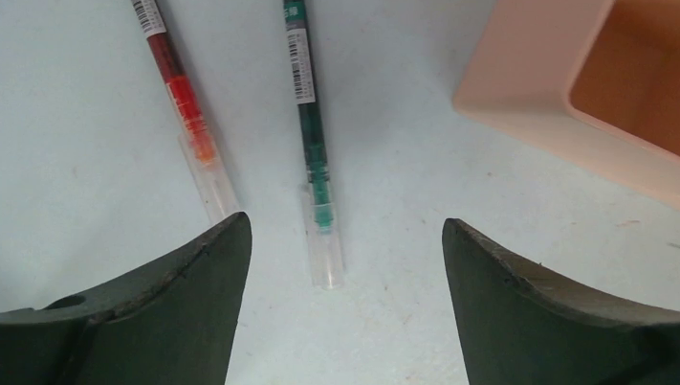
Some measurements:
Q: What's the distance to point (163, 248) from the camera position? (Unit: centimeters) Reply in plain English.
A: In this image, the depth of point (163, 248) is roughly 18.9 cm.
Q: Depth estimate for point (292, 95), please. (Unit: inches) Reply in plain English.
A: Point (292, 95) has a depth from the camera of 7.0 in.
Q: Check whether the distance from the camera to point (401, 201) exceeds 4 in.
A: yep
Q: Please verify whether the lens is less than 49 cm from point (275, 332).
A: yep
